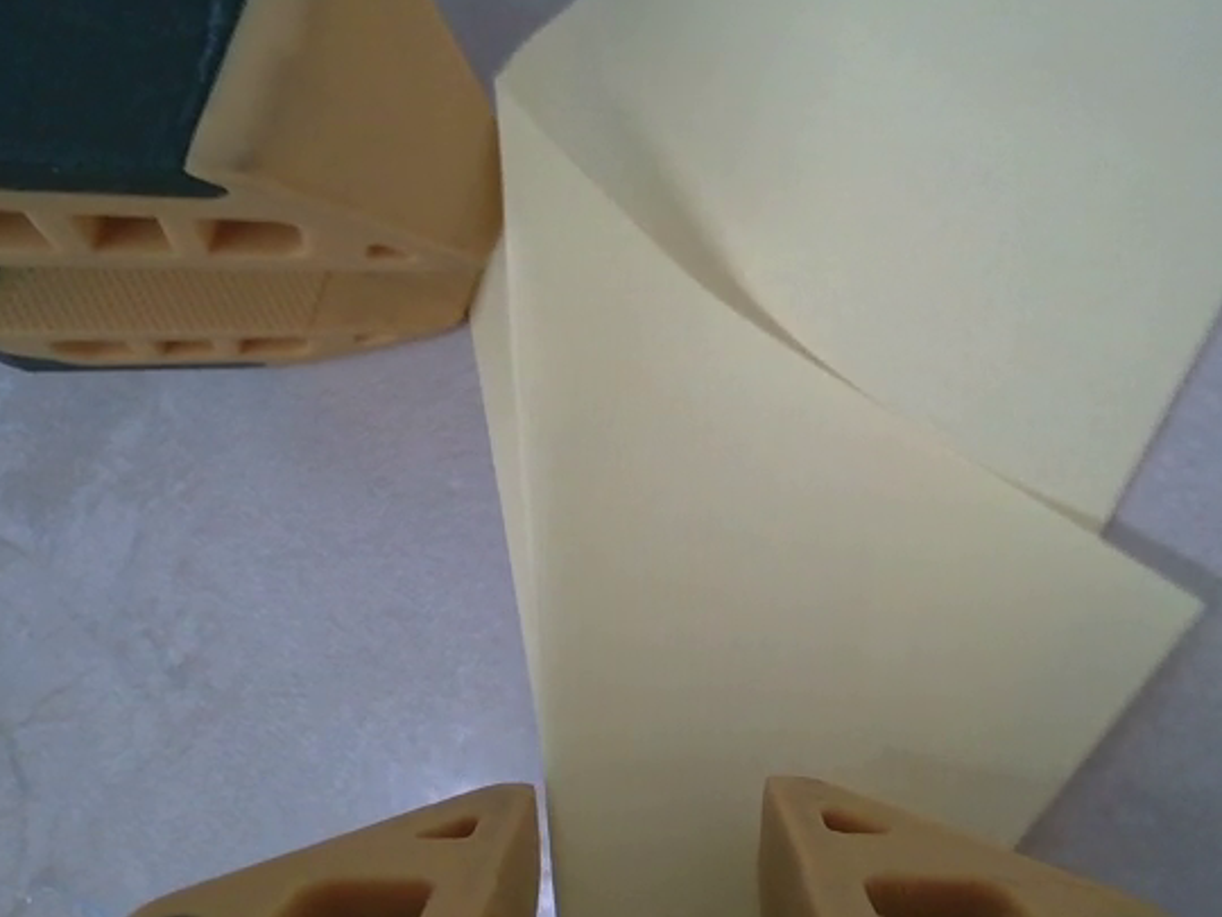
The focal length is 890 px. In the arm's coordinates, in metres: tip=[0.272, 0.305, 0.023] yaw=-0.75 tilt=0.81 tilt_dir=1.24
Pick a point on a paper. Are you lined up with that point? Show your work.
Paper: at (996, 182)
Spot straight below the gripper: (684, 814)
Error right in the picture ≈ 0.041 m
Error up in the picture ≈ 0.071 m
Picture right, in the arm's axes = (cos(yaw), sin(yaw)) = (cos(-0.75), sin(-0.75)) = (0.732, -0.682)
Picture up, in the arm's axes = (-sin(yaw), cos(yaw)) = (0.682, 0.732)
Move = error right * picture right + error up * picture up = 0.041 * (0.732, -0.682) + 0.071 * (0.682, 0.732) = (0.078, 0.024) m
New position = tip + move = (0.272, 0.305) + (0.078, 0.024) = (0.350, 0.329) m
Distance to move = sqrt(0.078^2 + 0.024^2) = 0.082 m
Lined up (within 0.02 m)? 0.082 >= 0.02, so no
